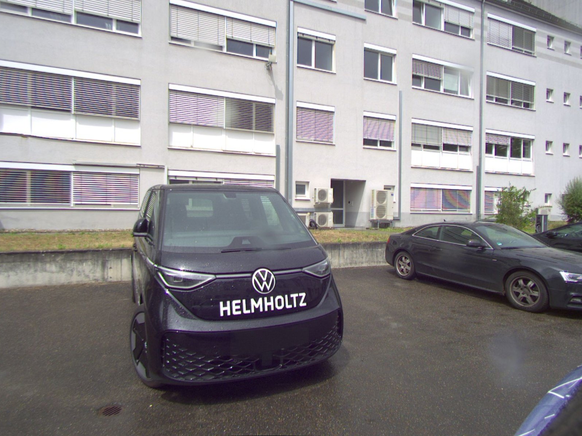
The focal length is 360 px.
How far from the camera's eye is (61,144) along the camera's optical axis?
37.7ft

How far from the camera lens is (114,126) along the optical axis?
12.3 meters

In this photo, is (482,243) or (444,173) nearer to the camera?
(482,243)

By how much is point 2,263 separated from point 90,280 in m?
1.55

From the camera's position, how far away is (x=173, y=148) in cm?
1302

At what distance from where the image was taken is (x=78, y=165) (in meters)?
11.7

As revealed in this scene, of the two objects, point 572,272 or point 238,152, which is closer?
point 572,272

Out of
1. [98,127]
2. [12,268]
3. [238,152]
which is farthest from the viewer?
[238,152]

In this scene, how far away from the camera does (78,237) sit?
977 centimetres

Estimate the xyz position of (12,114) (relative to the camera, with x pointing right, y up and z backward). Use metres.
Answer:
(-8.92, 3.18, -11.03)

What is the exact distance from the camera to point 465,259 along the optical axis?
23.2ft

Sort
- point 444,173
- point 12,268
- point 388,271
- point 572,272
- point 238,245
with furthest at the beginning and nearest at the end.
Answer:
point 444,173
point 388,271
point 12,268
point 572,272
point 238,245

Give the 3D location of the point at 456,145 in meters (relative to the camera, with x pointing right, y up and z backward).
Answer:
(9.53, 4.06, -21.49)

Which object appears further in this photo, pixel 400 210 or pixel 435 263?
pixel 400 210

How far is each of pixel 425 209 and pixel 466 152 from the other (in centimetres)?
414

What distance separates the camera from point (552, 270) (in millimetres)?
5797

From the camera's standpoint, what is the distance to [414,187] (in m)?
18.2

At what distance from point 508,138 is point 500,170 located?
1978 mm

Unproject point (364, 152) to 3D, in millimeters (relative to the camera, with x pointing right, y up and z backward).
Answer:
(3337, 2876, -16725)

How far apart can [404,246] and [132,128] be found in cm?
997

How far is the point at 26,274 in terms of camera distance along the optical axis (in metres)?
6.69

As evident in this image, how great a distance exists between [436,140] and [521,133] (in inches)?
251

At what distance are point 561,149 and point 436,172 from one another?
33.8 ft
